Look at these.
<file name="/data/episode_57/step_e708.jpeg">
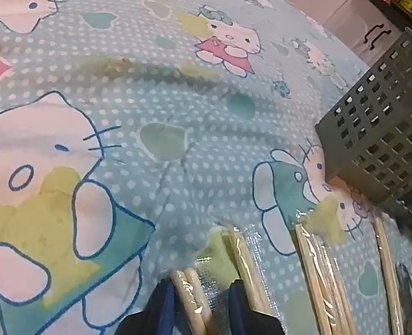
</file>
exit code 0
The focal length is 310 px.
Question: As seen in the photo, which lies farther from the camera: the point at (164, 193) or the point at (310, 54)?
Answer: point at (310, 54)

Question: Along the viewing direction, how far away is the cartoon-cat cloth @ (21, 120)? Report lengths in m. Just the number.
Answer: 0.12

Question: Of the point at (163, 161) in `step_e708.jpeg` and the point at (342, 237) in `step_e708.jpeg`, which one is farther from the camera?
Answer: point at (342, 237) in `step_e708.jpeg`

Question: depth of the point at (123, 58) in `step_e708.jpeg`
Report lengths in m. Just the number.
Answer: 0.18

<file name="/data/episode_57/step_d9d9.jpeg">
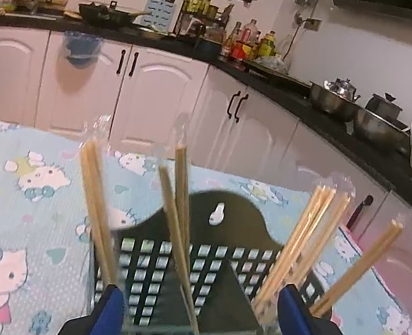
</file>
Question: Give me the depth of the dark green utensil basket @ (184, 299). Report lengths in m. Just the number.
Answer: 0.19

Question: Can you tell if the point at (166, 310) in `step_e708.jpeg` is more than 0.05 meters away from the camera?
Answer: Yep.

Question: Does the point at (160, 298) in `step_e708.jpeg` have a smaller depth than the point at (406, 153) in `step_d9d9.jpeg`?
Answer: Yep.

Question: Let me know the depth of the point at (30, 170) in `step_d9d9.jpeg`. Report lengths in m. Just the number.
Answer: 0.44

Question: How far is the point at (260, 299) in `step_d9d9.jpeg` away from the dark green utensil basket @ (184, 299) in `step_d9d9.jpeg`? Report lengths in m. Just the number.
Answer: 0.09

